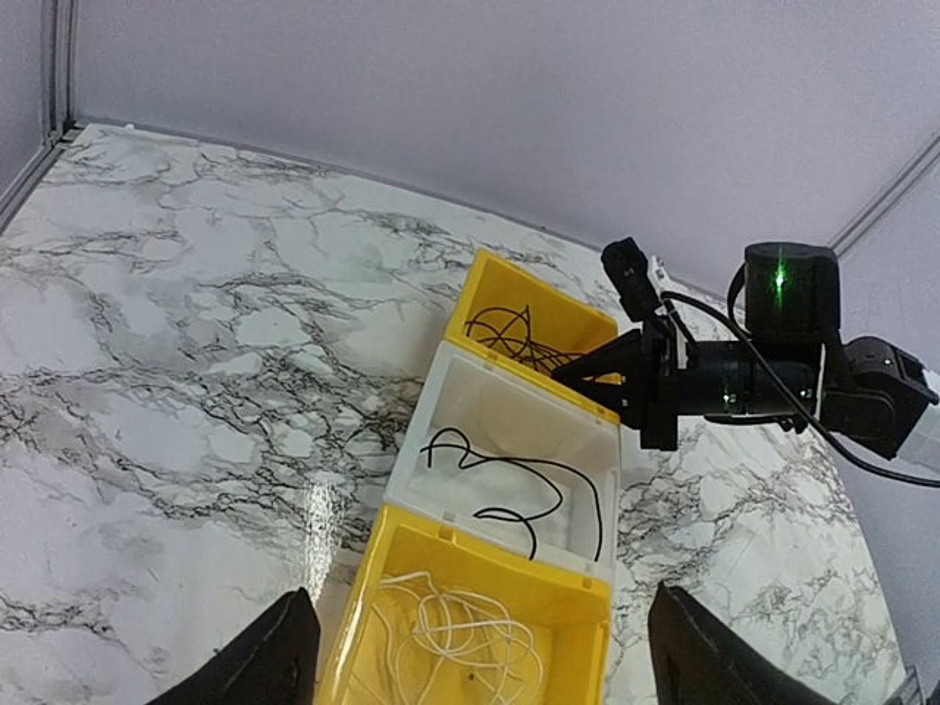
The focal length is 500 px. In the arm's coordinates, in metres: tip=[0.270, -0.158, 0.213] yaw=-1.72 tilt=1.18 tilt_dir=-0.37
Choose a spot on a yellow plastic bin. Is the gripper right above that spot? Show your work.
Yellow plastic bin: at (563, 605)
Going straight down, the gripper lands at: (349, 659)
Gap right in the image ≈ 0.131 m
Gap up in the image ≈ 0.042 m
Image right, in the arm's axes = (cos(yaw), sin(yaw)) = (cos(-1.72), sin(-1.72)) = (-0.149, -0.989)
Image up, in the arm's axes = (-sin(yaw), cos(yaw)) = (0.989, -0.149)
Move = gap right · image right + gap up · image up = 0.131 · (-0.149, -0.989) + 0.042 · (0.989, -0.149) = (0.022, -0.136) m
Target = tip + move = (0.270, -0.158) + (0.022, -0.136) = (0.292, -0.294) m
Length of the move = √(0.022² + (-0.136)²) = 0.138 m
Lined up (within 0.02 m)? 0.138 ≥ 0.02, so no
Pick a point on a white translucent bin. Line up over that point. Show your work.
White translucent bin: at (507, 417)
Going straight down, the gripper lands at: (349, 659)
Gap right in the image ≈ 0.100 m
Gap up in the image ≈ 0.173 m
Image right, in the arm's axes = (cos(yaw), sin(yaw)) = (cos(-1.72), sin(-1.72)) = (-0.149, -0.989)
Image up, in the arm's axes = (-sin(yaw), cos(yaw)) = (0.989, -0.149)
Move = gap right · image right + gap up · image up = 0.100 · (-0.149, -0.989) + 0.173 · (0.989, -0.149) = (0.156, -0.125) m
Target = tip + move = (0.270, -0.158) + (0.156, -0.125) = (0.426, -0.283) m
Length of the move = √(0.156² + (-0.125)²) = 0.200 m
Already lined up (within 0.02 m)? 0.200 ≥ 0.02, so no
